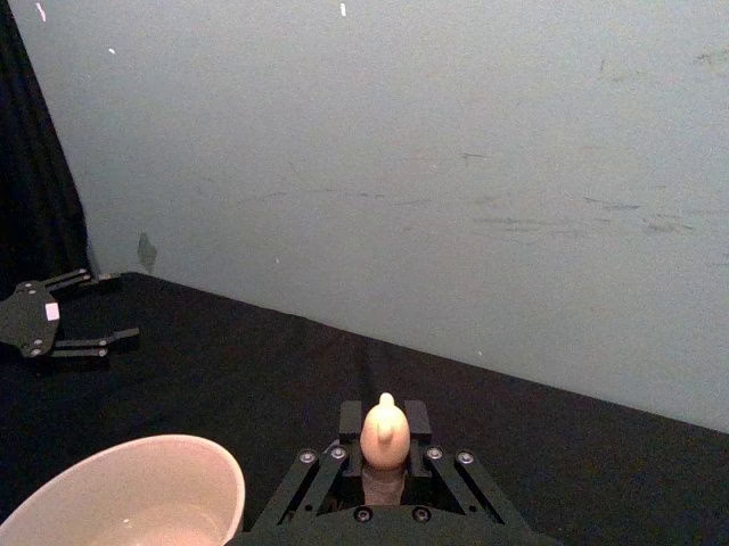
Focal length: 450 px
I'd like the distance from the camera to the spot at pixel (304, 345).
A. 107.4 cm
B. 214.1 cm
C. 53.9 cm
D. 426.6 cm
C
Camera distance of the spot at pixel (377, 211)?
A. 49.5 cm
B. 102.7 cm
A
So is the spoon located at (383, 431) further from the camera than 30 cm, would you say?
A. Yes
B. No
B
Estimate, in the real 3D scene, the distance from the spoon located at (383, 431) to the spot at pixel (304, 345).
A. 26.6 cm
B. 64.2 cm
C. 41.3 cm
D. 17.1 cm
C
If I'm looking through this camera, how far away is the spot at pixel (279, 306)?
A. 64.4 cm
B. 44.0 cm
A
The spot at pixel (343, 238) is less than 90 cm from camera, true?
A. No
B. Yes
B
